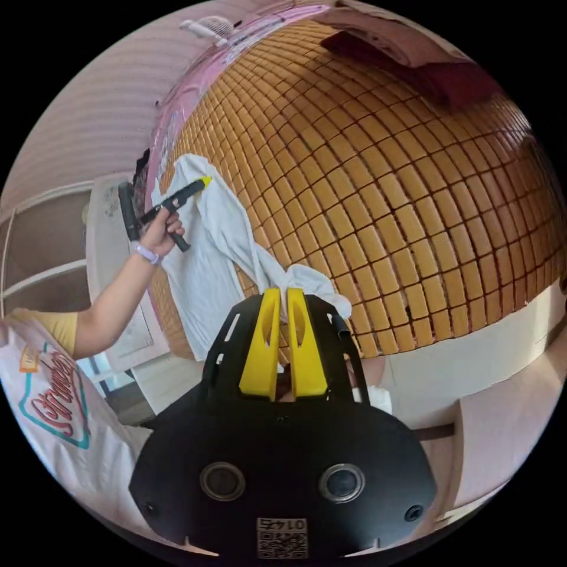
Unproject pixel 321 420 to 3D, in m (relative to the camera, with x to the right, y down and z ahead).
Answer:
(0.012, 0.042, 0.043)

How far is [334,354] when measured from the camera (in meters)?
0.071

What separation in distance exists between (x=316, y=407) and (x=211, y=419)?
36 millimetres

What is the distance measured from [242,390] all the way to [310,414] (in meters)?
0.028

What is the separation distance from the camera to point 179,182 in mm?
351

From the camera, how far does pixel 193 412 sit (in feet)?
0.142

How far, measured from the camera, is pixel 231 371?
6.4cm

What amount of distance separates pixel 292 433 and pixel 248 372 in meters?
0.031

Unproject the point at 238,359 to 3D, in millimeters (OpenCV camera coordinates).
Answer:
(-21, 31, 69)

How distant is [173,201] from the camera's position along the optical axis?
0.763 feet

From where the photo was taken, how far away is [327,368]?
6.5 centimetres

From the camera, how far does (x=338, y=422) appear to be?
4.2 cm

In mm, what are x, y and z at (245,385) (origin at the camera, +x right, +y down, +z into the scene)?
(-16, 38, 59)

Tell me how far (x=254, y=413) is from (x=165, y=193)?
2.294 ft

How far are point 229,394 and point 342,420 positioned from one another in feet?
0.140

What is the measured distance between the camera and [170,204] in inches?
9.07

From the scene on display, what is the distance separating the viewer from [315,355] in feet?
0.231
